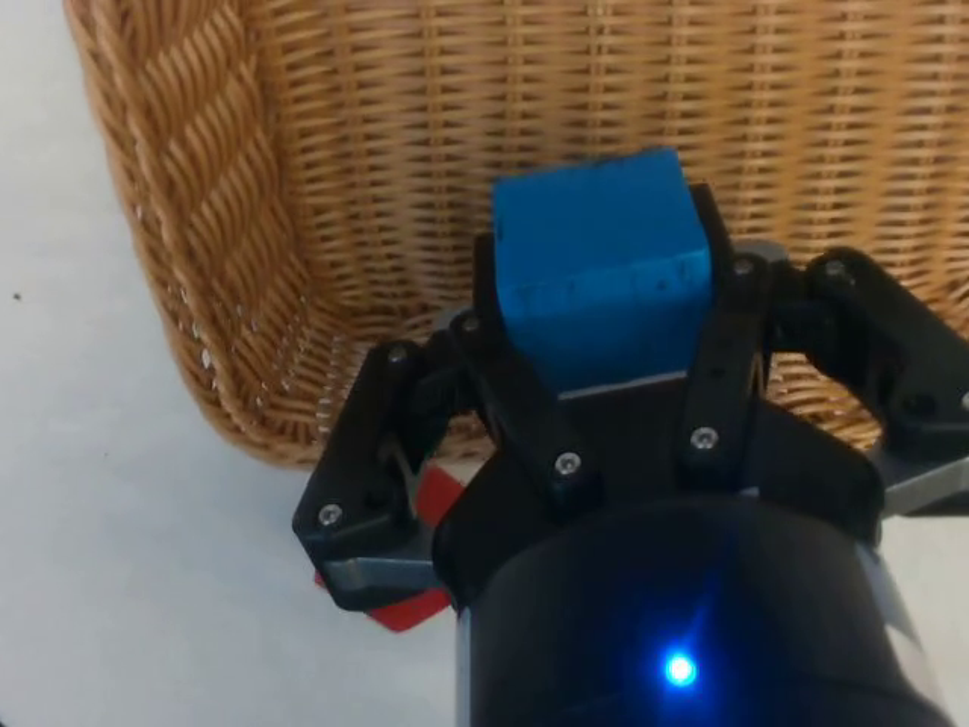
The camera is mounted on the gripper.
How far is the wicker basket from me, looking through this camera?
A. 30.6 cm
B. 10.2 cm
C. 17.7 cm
A
